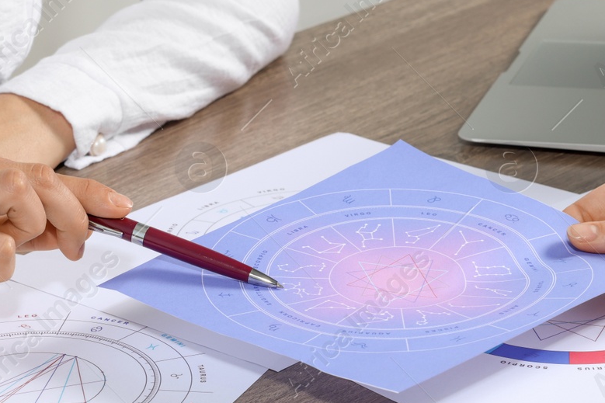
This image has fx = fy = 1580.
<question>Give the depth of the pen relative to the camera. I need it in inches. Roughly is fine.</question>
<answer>33</answer>
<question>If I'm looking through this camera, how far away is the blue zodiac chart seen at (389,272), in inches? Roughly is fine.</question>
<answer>33</answer>
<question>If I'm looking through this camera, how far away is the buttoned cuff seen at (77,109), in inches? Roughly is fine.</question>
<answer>40</answer>
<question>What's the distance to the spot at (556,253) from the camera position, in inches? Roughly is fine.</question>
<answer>33</answer>
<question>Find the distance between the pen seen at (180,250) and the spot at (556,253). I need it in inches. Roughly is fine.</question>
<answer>8</answer>
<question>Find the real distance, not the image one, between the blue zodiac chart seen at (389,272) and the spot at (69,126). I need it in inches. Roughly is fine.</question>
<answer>12</answer>
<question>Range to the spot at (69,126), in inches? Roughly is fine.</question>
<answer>40</answer>
